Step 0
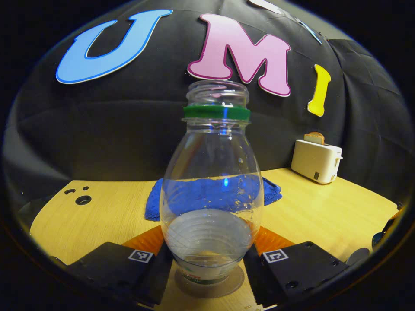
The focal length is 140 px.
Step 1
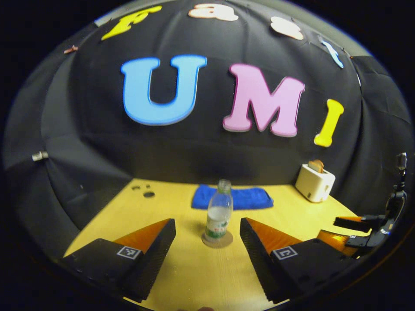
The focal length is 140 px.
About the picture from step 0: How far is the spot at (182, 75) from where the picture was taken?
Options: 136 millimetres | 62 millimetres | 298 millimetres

298 millimetres

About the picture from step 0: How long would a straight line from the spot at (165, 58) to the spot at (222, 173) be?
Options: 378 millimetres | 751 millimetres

378 millimetres

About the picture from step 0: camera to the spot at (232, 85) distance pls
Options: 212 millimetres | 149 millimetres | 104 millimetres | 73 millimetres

73 millimetres

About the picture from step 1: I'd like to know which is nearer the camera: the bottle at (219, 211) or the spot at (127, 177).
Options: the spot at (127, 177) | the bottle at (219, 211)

the bottle at (219, 211)

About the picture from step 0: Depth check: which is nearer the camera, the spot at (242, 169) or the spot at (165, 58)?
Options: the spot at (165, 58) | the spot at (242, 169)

the spot at (242, 169)

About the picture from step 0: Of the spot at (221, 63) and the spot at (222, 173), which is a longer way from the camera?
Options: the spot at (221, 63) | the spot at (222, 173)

the spot at (221, 63)

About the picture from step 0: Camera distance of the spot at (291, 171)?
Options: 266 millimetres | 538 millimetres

538 millimetres

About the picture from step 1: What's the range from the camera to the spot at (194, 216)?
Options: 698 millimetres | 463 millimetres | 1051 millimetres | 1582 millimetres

463 millimetres

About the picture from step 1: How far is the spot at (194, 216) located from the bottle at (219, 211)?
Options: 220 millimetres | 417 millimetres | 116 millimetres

220 millimetres

